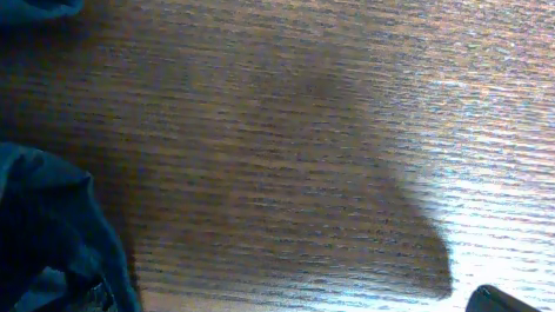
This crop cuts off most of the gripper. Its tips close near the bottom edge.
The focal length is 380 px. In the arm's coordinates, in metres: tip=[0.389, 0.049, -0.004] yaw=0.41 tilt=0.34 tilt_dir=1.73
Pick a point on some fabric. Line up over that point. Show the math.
Fabric: pixel (15, 237)
Where the gripper would land: (285, 294)
Gap right in the picture ≈ -0.064 m
Gap up in the picture ≈ 0.018 m
Picture right, in the arm's axes = (cos(yaw), sin(yaw)) = (cos(0.41), sin(0.41)) = (0.917, 0.399)
Picture up, in the arm's axes = (-sin(yaw), cos(yaw)) = (-0.399, 0.917)
Move = gap right · picture right + gap up · picture up = -0.064 · (0.917, 0.399) + 0.018 · (-0.399, 0.917) = (-0.066, -0.009) m
New position = tip + move = (0.389, 0.049) + (-0.066, -0.009) = (0.323, 0.040) m
Distance to move = √((-0.066)² + (-0.009)²) = 0.067 m
Already lined up (within 0.02 m)? 0.067 ≥ 0.02, so no
